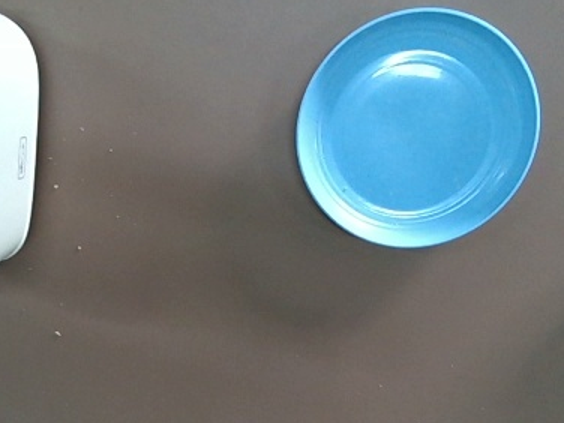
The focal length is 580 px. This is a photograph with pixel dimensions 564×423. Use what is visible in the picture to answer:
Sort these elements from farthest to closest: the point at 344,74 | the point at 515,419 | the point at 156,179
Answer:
the point at 515,419, the point at 156,179, the point at 344,74

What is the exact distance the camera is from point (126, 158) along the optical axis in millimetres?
539

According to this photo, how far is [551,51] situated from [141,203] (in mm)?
376

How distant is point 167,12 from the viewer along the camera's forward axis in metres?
0.509

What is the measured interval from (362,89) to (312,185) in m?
0.091

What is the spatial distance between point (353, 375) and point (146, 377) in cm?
21.7

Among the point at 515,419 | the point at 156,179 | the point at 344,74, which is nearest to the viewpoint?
the point at 344,74

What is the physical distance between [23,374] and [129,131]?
0.971 feet

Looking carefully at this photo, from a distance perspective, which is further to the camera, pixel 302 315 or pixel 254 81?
pixel 302 315

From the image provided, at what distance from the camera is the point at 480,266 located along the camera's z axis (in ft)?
1.855

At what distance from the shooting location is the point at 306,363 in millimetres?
592

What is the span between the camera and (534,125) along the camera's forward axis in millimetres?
507

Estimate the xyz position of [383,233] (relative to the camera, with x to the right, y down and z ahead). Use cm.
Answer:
(8.9, 2.1, 53.5)

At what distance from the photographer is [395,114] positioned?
20.74 inches

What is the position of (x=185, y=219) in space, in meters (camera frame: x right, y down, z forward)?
(-0.093, 0.008, 0.554)

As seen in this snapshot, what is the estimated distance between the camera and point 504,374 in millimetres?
593

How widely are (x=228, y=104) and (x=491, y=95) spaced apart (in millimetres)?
222

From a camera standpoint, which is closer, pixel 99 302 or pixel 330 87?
pixel 330 87

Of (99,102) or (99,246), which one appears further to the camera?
(99,246)

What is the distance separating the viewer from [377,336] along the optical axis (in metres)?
0.584

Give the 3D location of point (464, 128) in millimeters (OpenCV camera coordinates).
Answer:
(154, -70, 528)

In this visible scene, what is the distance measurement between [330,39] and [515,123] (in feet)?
0.556

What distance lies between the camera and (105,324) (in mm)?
581
